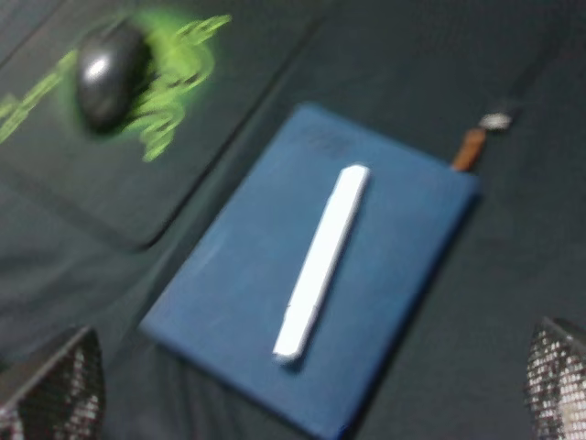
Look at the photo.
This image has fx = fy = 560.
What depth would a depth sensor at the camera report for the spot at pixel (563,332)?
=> The camera is 11.5 cm from the spot at pixel (563,332).
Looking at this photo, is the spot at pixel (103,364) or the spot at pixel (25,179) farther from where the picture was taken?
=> Probably the spot at pixel (25,179).
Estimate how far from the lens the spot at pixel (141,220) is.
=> It's about 43.8 cm away.
